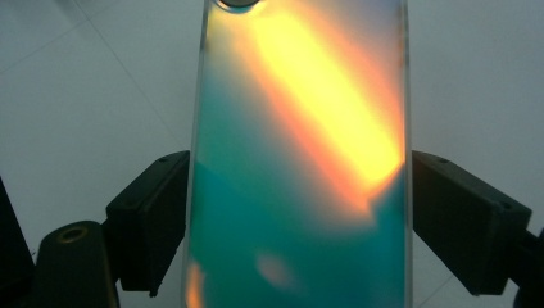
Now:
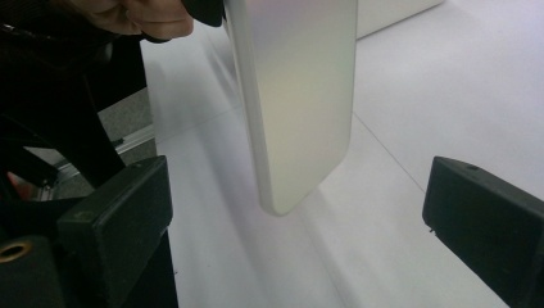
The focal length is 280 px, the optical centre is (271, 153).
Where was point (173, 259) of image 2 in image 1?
[25, 234]
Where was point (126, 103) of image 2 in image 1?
out of view
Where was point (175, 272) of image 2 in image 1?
[30, 249]
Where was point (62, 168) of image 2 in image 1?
out of view
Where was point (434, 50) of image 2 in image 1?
out of view
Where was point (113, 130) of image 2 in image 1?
out of view
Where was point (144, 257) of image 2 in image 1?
on the gripper
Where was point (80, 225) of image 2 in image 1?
on the gripper
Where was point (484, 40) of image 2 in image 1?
out of view
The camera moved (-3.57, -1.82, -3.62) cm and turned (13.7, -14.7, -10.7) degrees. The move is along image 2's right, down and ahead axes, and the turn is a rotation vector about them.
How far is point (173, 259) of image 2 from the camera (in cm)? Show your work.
Match in image 1: (25, 234)
Lens distortion: small
With the camera's turn undone = (25, 234) rotated by (-13.7, 14.7, 10.7) degrees = (104, 253)
Shift in x = 104 - 173 = -69 px
Pixels from centre = 104 - 271 = -167 px
Depth = (focal length × move right - pixels from centre × move ahead) / shift = (280 × (-3.57) - (-167) × (-3.62)) / (-69) = (-999.6 - 604.54) / (-69) = -1604.14 / (-69) = 23.2 cm
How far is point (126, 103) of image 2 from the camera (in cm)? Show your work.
Match in image 1: out of view, so can't triangulate
Depth ≈ 175.6 cm
